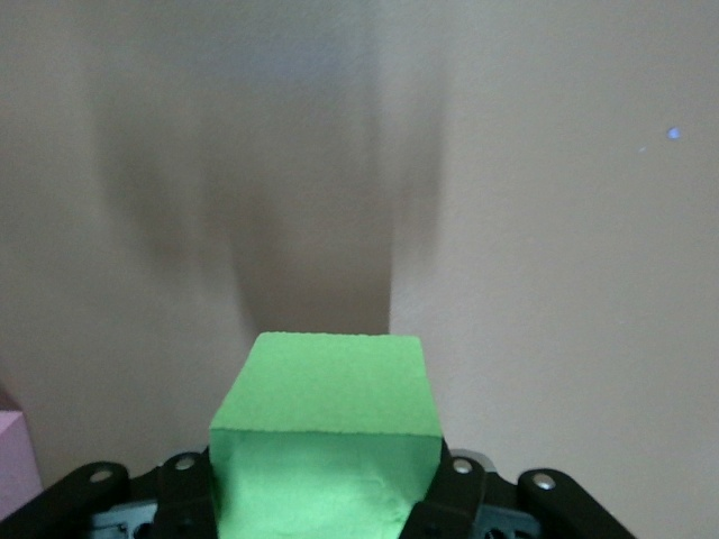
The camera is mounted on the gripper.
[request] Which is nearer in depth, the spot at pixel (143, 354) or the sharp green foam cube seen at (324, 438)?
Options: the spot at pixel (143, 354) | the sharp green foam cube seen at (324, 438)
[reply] the sharp green foam cube seen at (324, 438)
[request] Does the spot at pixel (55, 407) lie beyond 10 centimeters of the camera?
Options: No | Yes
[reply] Yes
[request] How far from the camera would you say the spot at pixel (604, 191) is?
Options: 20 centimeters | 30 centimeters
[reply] 20 centimeters
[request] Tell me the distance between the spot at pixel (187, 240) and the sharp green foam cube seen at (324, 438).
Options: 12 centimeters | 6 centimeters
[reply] 12 centimeters
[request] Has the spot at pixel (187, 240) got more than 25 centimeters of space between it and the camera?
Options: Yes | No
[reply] No
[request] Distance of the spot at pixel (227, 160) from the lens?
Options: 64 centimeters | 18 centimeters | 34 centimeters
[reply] 18 centimeters
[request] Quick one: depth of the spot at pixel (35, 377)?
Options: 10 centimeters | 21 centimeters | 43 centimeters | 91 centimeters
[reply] 21 centimeters
